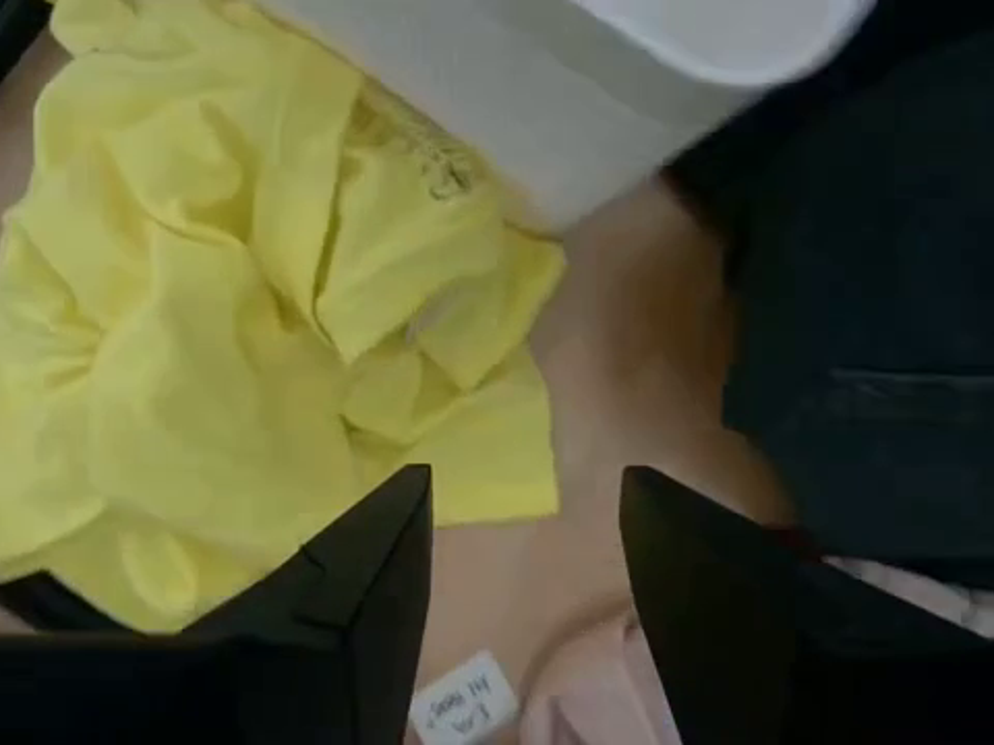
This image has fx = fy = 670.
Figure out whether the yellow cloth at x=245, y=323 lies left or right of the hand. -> Left
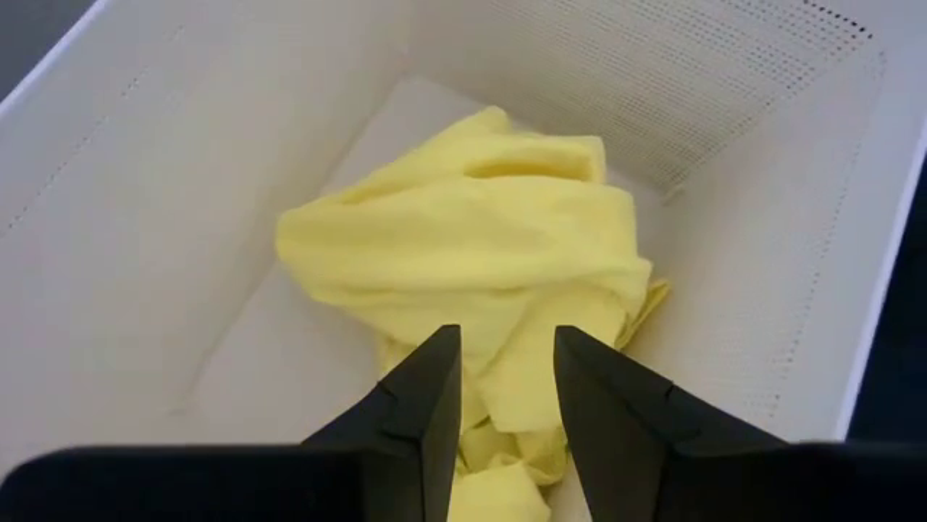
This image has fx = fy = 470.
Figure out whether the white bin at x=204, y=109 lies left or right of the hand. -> Left
